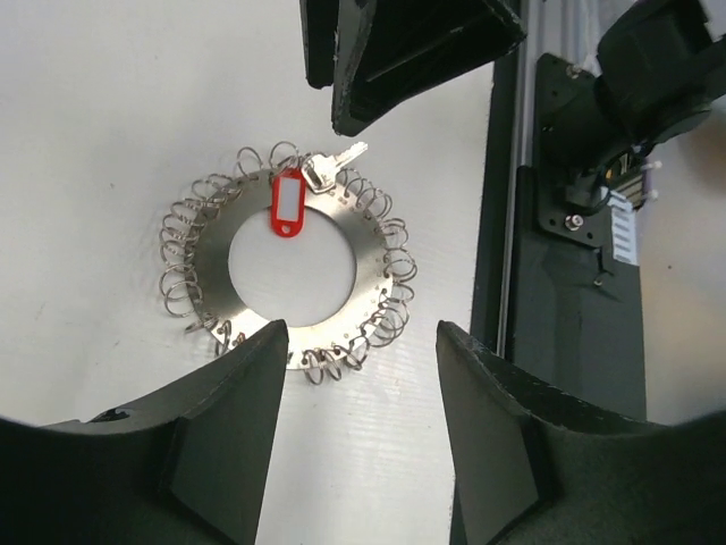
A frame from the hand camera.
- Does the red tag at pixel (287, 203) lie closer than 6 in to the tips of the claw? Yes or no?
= No.
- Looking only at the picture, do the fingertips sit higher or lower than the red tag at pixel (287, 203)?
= Lower.
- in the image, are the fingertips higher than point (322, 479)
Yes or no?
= Yes.
